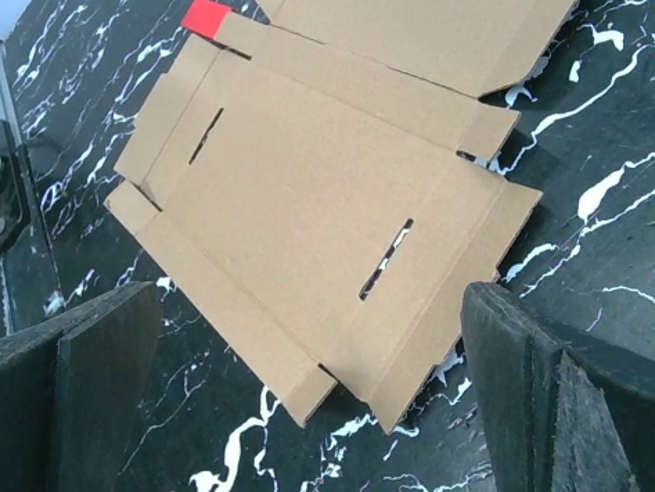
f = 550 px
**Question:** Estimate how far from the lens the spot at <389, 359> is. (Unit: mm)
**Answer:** Looks like 270mm.

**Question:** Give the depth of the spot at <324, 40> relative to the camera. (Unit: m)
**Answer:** That's 0.364m.

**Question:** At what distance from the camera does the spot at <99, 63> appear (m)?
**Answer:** 0.559m, roughly.

